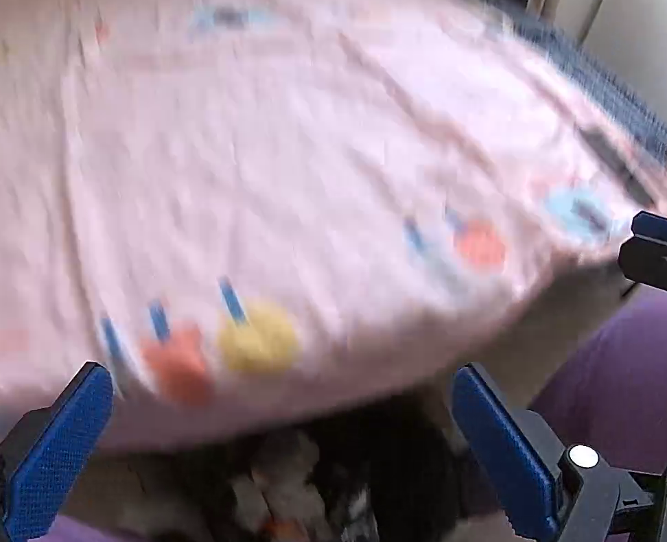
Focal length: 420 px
i need the depth for the point at [468, 85]
Approximately 51.5cm
Distance, the point at [318, 22] to the point at [94, 191]?
Approximately 42.0cm
Can you estimate how far the point at [259, 338] is from the point at [436, 484]?
Approximately 30.2cm
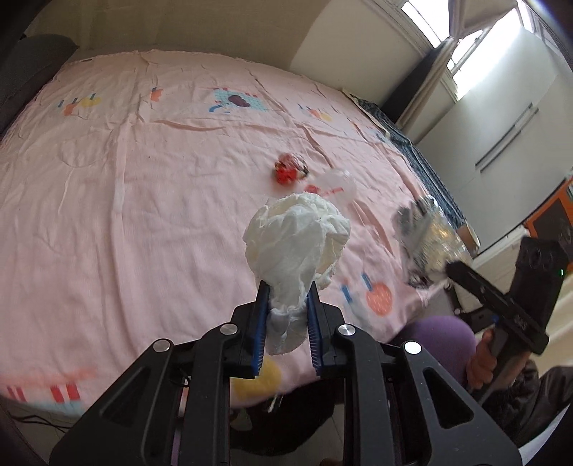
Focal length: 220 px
i need the depth for the point at [372, 360]
Approximately 6.2cm
Distance, the point at [358, 198] to the point at [111, 242]?
Approximately 36.9cm
Can you estimate how far the point at [372, 360] is from the point at [371, 330]?
Approximately 20.0cm
